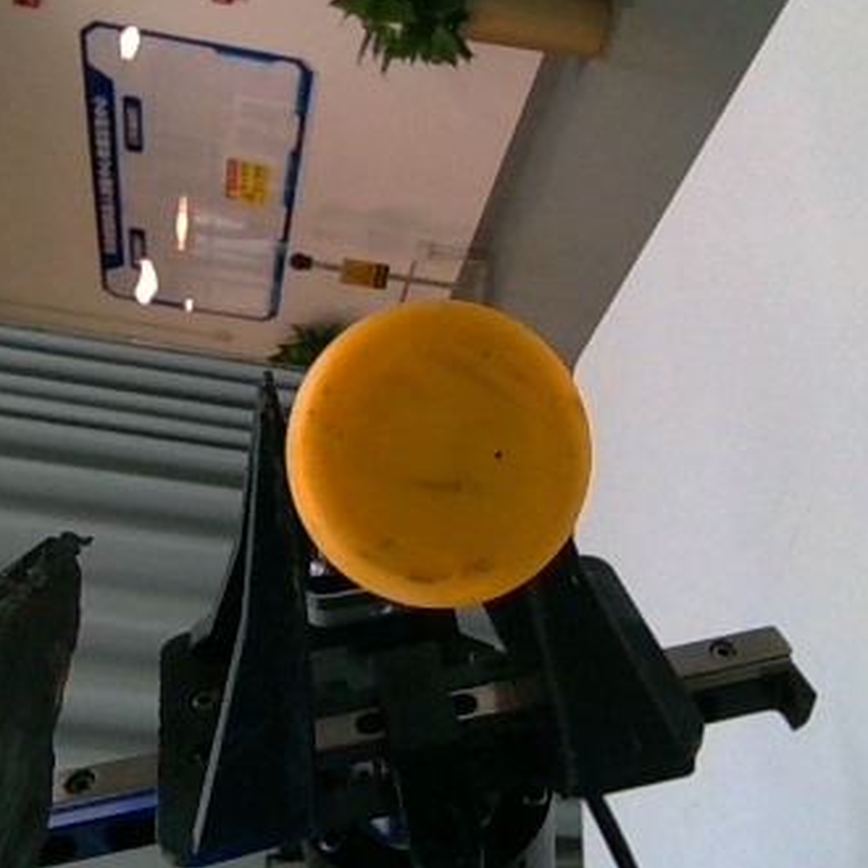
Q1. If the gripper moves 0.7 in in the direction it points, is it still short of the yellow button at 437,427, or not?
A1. yes

